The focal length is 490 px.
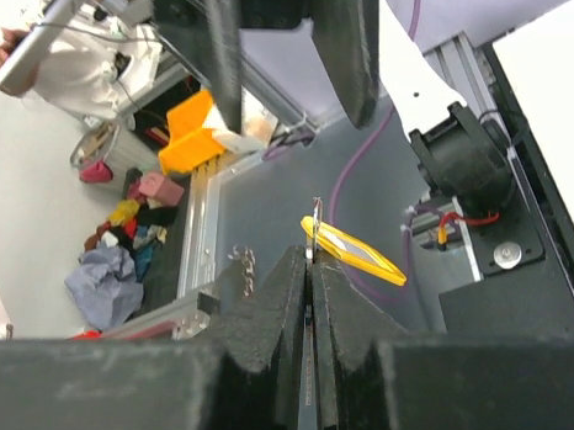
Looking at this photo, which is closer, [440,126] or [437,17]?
[440,126]

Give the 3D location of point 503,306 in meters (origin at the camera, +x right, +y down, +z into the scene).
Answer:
(0.223, 0.094, 0.489)

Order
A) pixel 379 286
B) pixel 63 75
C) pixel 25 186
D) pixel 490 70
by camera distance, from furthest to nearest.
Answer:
pixel 25 186 > pixel 63 75 > pixel 490 70 > pixel 379 286

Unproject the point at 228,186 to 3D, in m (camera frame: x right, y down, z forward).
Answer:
(-0.108, -0.054, 0.920)

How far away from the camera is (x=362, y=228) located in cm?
66.4

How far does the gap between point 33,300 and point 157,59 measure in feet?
4.585

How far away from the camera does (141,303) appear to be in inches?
93.65

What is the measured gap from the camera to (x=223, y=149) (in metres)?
0.960

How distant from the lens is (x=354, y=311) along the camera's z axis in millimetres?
94

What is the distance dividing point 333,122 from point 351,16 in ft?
2.223

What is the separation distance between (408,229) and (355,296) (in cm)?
52.6

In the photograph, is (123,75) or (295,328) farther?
(123,75)

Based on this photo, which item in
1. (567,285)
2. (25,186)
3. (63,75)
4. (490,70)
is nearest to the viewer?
(567,285)

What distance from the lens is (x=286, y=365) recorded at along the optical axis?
78 millimetres

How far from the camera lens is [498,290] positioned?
19.68 inches

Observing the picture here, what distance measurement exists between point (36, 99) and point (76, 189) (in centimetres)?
54.8

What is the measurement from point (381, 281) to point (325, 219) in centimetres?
15.1

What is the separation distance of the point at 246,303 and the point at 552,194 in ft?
1.692

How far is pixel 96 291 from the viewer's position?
7.552 ft

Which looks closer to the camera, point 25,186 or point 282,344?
point 282,344

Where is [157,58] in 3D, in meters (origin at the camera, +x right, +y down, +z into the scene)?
(-0.363, -0.440, 1.367)

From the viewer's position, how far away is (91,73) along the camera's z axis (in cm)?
135.1

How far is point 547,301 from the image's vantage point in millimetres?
465
